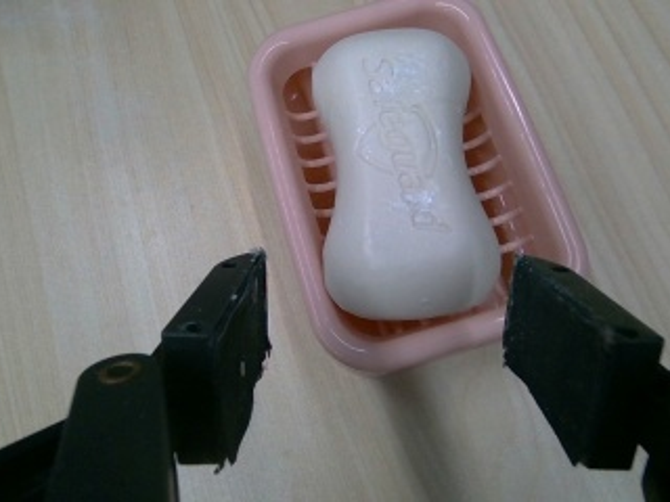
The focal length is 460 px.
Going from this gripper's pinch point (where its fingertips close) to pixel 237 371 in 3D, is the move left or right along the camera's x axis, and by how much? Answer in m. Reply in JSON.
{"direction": "left", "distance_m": 0.027}

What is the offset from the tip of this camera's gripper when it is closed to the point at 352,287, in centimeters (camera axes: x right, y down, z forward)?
(-0.6, 0.4, 1.6)

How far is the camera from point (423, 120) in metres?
0.130

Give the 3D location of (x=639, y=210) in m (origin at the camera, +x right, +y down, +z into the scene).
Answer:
(0.115, -0.015, 0.168)

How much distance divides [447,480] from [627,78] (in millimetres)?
171

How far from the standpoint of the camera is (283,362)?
6.45 inches

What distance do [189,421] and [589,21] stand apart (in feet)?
0.706

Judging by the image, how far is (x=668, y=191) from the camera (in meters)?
0.169

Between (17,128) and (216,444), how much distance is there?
194mm

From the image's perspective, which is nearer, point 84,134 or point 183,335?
point 183,335

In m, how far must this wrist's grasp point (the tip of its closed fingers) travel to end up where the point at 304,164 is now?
0.056

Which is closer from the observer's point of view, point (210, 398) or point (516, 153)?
point (210, 398)

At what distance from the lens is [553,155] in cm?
17.6

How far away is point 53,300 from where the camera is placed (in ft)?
0.581

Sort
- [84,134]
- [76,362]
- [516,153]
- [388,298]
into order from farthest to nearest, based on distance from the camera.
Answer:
[84,134]
[76,362]
[516,153]
[388,298]

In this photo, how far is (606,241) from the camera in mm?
166

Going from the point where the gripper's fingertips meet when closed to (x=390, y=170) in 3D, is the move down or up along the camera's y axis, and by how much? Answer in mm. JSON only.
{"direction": "up", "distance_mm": 29}

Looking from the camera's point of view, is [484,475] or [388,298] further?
[484,475]

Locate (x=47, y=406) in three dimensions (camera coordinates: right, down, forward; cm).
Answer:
(-10.5, 5.7, 16.7)

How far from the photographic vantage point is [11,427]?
166 mm

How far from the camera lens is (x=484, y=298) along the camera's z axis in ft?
0.426

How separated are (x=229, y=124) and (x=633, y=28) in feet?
0.571

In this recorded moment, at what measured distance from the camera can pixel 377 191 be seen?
0.127 m

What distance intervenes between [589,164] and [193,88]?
0.165 m

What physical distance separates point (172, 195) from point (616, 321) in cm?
16.2

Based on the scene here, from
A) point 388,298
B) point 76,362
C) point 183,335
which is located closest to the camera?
point 183,335

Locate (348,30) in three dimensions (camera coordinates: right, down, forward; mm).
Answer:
(5, -78, 159)
